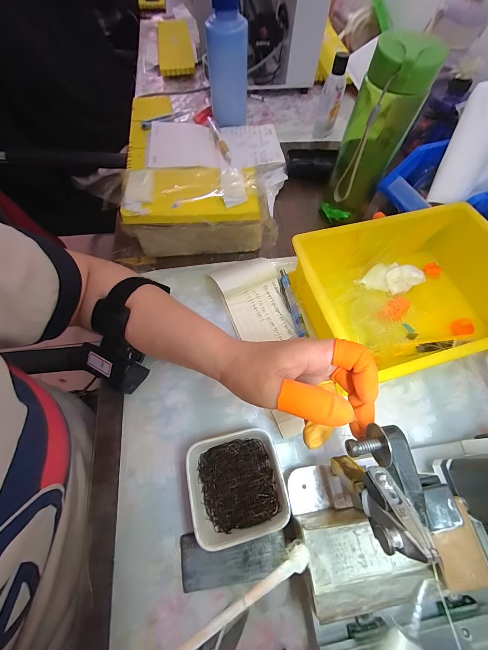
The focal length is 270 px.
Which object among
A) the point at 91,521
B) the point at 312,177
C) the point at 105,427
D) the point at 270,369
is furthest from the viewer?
the point at 312,177

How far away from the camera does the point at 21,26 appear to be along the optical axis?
574mm

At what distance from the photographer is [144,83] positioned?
0.663 m

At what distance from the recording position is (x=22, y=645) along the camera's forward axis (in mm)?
189

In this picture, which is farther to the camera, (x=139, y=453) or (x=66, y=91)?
(x=66, y=91)

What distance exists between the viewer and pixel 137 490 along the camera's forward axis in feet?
0.818

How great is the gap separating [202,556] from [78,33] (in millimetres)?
937

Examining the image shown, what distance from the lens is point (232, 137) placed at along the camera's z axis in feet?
1.670

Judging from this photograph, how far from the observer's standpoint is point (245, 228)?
1.096 ft

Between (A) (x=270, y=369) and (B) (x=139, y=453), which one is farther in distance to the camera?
(B) (x=139, y=453)

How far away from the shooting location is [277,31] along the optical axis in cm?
52.0

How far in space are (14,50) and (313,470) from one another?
3.506ft

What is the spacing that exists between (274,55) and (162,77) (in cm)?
27.3

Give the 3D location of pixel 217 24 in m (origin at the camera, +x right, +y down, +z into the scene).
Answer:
(-0.041, -0.467, 0.415)

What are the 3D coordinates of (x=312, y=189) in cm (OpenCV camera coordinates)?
(11.3, -22.4, 44.2)

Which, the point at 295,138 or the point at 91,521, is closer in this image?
the point at 91,521

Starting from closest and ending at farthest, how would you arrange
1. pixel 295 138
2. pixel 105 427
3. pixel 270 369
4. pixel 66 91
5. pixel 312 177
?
pixel 270 369 < pixel 105 427 < pixel 312 177 < pixel 295 138 < pixel 66 91

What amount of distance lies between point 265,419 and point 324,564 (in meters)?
0.121

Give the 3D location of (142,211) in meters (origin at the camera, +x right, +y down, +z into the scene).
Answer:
(-0.113, -0.127, 0.297)

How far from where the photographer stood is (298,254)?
11.44 inches

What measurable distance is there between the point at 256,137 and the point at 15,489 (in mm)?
589

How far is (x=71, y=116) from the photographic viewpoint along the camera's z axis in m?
0.793

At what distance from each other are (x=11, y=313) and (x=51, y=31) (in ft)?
2.573
